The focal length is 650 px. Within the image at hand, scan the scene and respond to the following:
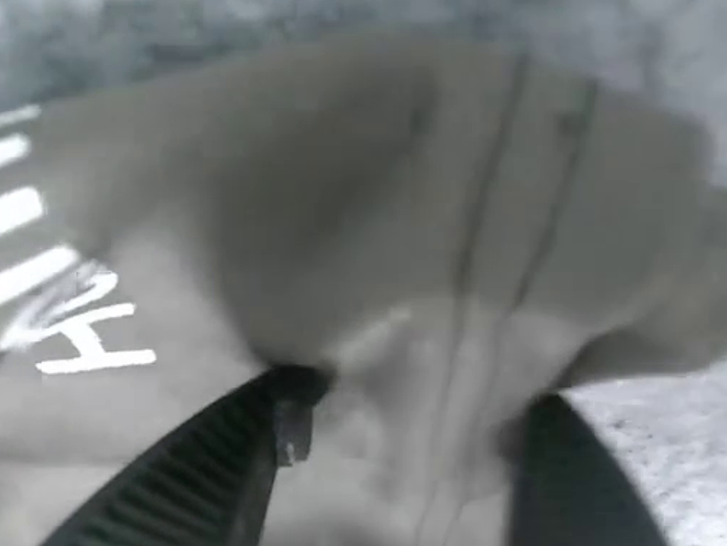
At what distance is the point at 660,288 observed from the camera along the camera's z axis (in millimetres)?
88

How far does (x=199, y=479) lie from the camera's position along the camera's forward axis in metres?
0.096

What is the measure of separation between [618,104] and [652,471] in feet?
0.336

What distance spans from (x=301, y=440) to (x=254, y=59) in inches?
2.94

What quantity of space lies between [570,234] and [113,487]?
0.072 metres

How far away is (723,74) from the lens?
0.068 meters

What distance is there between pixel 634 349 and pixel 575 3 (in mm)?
56

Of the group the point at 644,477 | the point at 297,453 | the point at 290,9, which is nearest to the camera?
the point at 290,9

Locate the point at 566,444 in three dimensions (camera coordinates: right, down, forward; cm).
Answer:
(3.1, 2.7, 10.1)

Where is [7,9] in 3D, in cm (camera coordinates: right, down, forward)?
(-3.6, -2.7, 6.5)

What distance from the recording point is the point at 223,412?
4.34 inches

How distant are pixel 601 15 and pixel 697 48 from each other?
0.011m

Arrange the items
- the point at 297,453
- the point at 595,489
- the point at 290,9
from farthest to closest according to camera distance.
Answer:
the point at 297,453, the point at 595,489, the point at 290,9

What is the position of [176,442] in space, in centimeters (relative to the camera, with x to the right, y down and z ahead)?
(-3.0, 2.7, 10.3)

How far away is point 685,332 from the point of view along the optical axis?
96 mm

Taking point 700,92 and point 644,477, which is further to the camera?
point 644,477

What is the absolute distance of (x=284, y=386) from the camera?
0.117 metres

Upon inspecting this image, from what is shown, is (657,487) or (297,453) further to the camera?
(657,487)

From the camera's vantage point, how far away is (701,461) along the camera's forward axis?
0.140 m

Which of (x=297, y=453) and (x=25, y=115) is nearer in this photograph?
(x=25, y=115)

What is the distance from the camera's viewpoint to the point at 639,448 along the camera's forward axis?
0.135 meters

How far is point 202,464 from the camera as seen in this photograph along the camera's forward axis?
9.9cm
